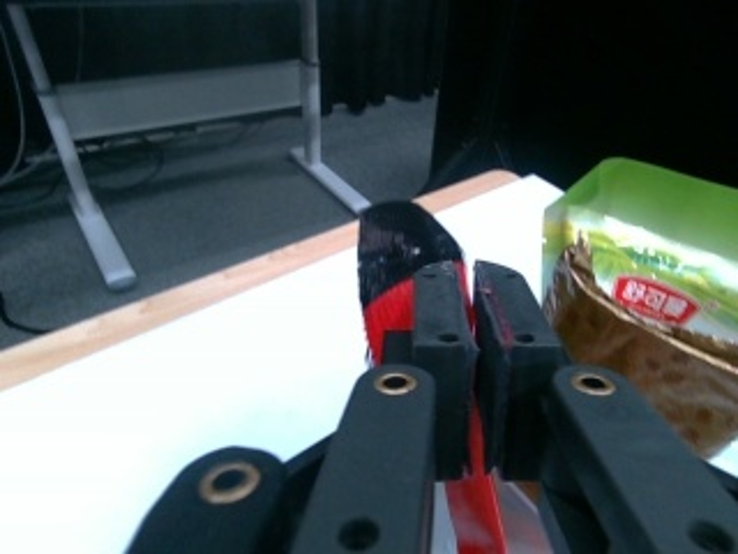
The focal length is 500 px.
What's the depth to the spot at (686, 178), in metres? ~0.23 m.
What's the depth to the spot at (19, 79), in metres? ~1.58 m.
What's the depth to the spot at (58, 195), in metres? ~1.68 m.
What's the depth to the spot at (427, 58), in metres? ~2.42 m.
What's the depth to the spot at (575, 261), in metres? ~0.19 m.
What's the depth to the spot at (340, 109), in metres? ~2.33 m.
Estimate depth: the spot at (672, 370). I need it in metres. ~0.16 m.
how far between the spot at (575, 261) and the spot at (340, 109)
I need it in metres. ~2.29 m.
